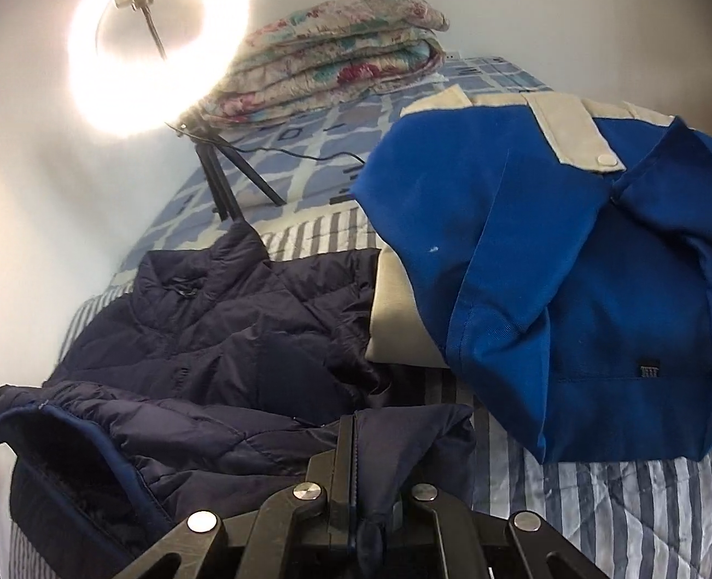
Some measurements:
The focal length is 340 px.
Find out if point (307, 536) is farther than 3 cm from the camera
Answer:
Yes.
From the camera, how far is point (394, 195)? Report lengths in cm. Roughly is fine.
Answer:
17 cm.
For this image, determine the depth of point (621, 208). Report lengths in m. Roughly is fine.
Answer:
0.13 m.
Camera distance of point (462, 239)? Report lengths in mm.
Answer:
147 mm.
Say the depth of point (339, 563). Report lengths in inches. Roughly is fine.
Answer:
2 in.
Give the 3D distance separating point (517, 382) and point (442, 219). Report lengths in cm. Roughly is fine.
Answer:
8 cm.
